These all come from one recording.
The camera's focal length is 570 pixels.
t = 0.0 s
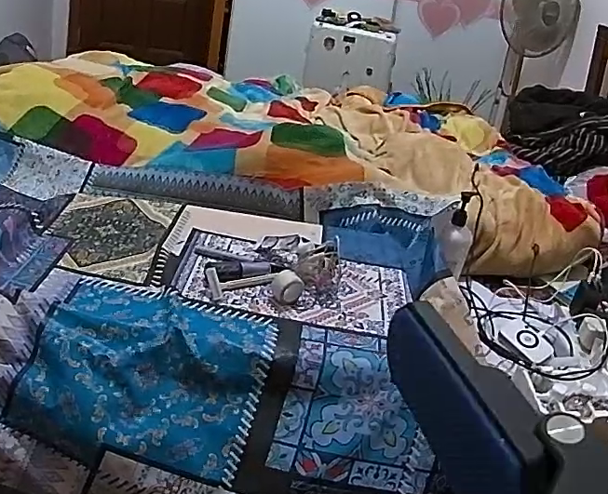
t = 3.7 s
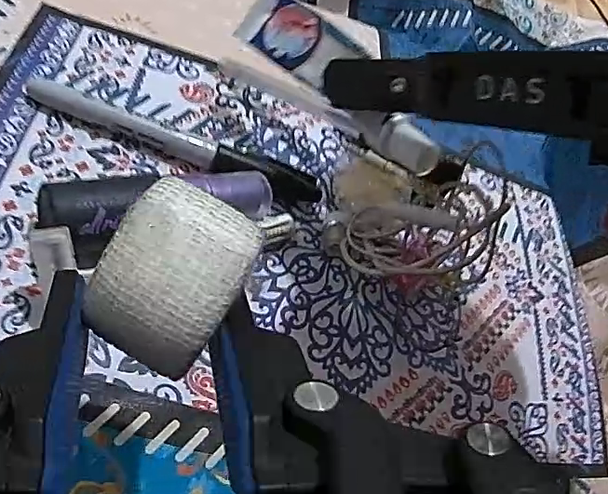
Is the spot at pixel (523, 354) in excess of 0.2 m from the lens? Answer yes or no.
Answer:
yes
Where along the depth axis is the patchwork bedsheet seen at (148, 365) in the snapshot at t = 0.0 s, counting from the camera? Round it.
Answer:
0.6 m
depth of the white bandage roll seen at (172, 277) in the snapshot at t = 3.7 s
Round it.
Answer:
0.1 m
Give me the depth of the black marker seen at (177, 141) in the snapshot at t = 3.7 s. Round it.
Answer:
0.2 m
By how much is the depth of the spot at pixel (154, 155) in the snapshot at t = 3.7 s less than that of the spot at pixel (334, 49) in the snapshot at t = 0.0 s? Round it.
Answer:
2.0 m
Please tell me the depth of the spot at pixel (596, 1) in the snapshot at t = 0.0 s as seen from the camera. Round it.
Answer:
2.0 m
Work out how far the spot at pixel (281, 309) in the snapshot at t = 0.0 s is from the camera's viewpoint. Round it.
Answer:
0.7 m
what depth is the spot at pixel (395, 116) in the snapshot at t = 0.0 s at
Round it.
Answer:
1.6 m
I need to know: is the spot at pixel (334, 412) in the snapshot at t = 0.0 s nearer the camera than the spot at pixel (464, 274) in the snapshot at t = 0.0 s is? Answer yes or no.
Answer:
yes
